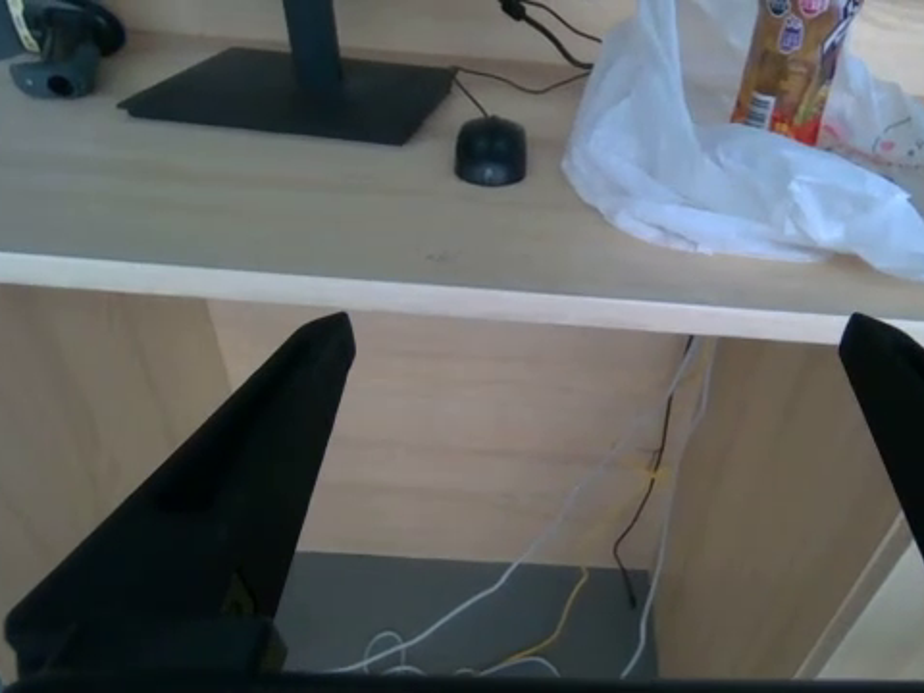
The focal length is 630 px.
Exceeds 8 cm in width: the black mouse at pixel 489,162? Nope.
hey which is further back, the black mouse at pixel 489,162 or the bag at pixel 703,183 The black mouse.
